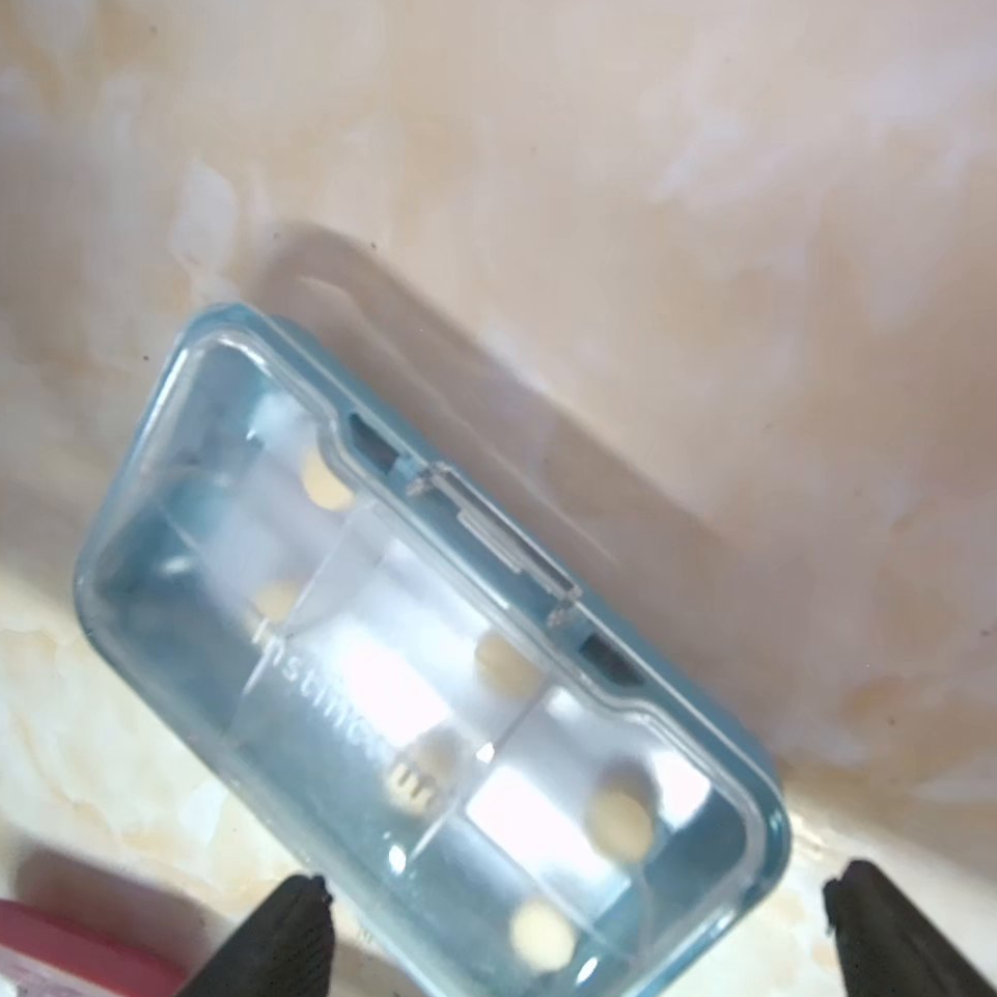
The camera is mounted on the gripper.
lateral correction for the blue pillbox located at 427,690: left
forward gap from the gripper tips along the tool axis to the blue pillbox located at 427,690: 1.6 inches
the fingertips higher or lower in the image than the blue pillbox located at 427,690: lower
